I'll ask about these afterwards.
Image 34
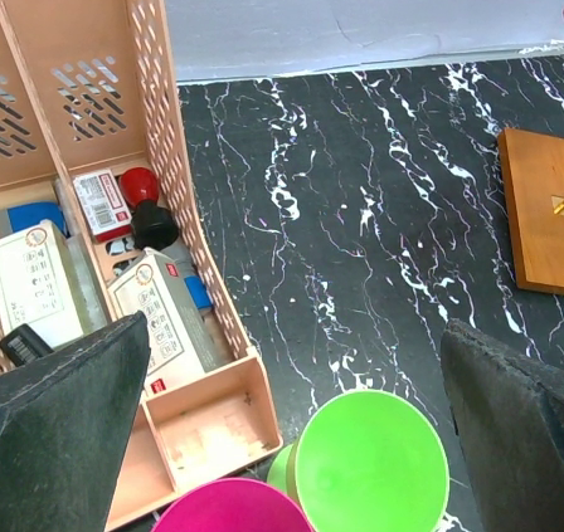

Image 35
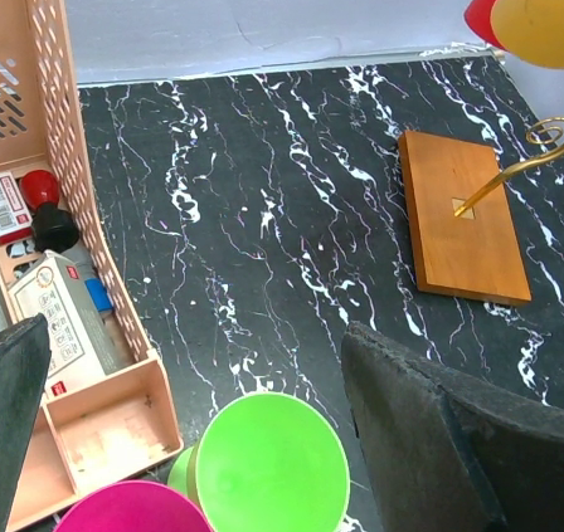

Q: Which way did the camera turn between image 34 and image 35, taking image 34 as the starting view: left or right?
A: right
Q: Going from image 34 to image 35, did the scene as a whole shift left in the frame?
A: yes
